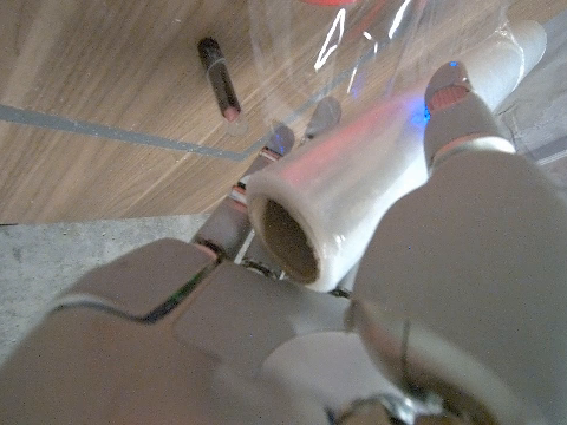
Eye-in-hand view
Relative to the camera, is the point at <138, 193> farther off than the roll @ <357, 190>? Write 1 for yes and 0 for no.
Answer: 1
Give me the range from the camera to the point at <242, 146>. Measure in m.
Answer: Approximately 0.415 m.
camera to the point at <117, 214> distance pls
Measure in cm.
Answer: Approximately 47.2 cm.
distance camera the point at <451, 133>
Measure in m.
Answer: Approximately 0.082 m.
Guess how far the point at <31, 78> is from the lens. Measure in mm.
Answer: Approximately 218 mm.
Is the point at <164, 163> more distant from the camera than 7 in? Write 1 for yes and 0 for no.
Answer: 1
